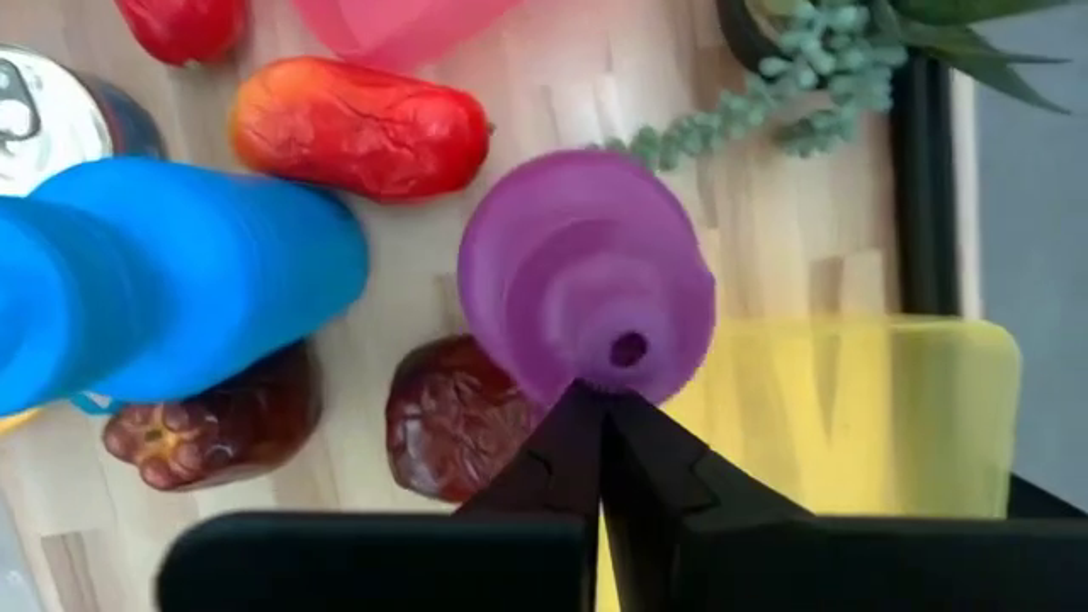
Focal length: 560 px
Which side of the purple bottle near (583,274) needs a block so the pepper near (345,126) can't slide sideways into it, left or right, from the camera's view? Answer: left
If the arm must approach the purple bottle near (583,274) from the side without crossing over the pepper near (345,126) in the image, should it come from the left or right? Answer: right
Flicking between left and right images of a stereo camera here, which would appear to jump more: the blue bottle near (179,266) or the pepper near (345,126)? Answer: the blue bottle
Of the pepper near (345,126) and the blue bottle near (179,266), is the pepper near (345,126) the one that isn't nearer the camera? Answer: yes
